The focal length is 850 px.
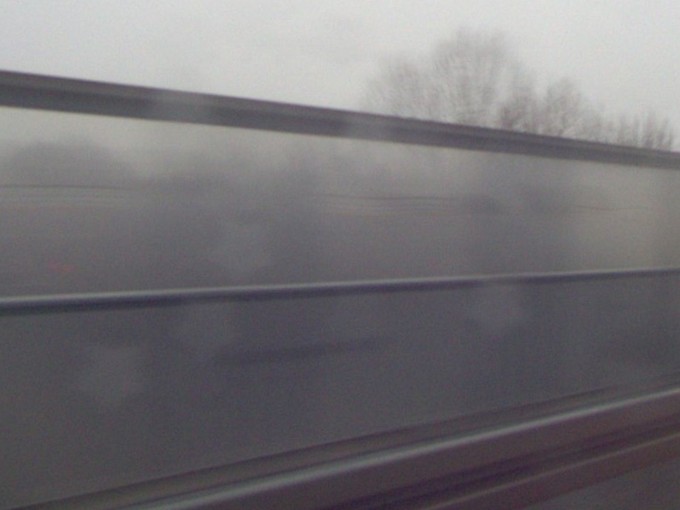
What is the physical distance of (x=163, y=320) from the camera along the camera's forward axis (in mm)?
3701

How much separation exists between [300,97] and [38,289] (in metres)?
1.50

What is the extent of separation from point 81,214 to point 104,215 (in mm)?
102

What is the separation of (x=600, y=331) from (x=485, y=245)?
1.24 m

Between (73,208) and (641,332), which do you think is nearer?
(73,208)

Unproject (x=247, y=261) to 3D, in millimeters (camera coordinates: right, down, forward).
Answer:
(-411, 26, 3867)

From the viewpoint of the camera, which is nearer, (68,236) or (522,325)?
(68,236)

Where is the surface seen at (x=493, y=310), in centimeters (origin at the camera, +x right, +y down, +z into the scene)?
(86, 29, 469)

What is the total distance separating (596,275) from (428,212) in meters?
1.43

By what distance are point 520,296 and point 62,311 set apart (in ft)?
9.02

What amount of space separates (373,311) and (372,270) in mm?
212

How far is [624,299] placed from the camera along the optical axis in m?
5.71

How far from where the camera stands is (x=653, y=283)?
19.4 ft

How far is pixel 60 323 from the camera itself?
3.33m

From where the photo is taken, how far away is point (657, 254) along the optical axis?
20.2 ft

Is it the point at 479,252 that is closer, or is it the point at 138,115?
the point at 138,115

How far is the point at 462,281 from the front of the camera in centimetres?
454

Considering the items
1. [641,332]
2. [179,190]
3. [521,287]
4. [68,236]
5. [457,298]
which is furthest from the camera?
[641,332]

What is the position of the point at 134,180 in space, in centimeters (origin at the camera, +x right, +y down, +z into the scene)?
(-86, -31, 363)

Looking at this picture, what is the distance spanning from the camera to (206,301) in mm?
3697

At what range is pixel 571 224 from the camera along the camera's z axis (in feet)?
17.5

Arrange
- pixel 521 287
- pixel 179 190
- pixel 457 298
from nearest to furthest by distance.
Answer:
pixel 179 190 → pixel 457 298 → pixel 521 287

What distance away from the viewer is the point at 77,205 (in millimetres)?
3480
